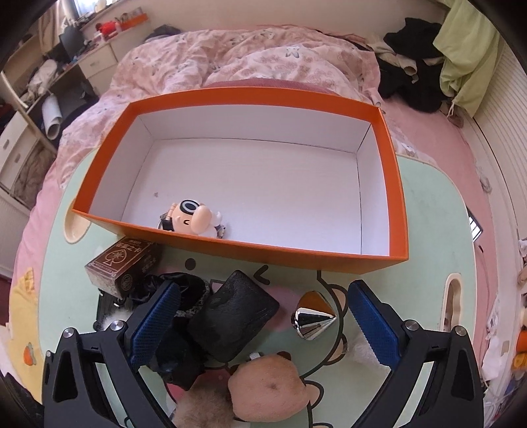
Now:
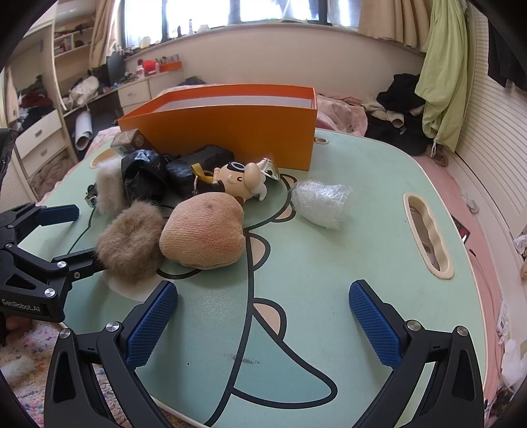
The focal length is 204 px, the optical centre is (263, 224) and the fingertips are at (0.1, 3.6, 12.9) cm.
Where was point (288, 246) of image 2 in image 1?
[340, 386]
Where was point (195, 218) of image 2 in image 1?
[266, 403]
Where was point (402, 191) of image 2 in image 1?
[446, 274]
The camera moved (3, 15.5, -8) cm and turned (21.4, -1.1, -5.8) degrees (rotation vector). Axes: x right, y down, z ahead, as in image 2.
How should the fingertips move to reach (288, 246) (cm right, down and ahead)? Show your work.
Same point in image 1: (340, 386)
Lens distortion: too large to triangulate
Depth by eye ≈ 14.0 cm
Right of the camera = (x − centre x) × depth / focal length = (288 − 263) × 14.0 / 204 = 1.7 cm
Down from the camera = (y − centre y) × depth / focal length = (246 − 224) × 14.0 / 204 = 1.5 cm
From the fingertips = (right, down, depth) − fingertips = (1.7, 1.5, 14.0) − (0.1, 3.6, 12.9) = (1.6, -2.1, 1.1) cm
Between the fingers? no
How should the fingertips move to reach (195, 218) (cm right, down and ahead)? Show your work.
Same point in image 1: (266, 403)
Lens distortion: too large to triangulate
Depth by eye ≈ 11.4 cm
Right of the camera = (x − centre x) × depth / focal length = (195 − 263) × 11.4 / 204 = -3.8 cm
Down from the camera = (y − centre y) × depth / focal length = (218 − 224) × 11.4 / 204 = -0.3 cm
From the fingertips = (right, down, depth) − fingertips = (-3.8, -0.3, 11.4) − (0.1, 3.6, 12.9) = (-3.9, -3.9, -1.5) cm
Between the fingers? no
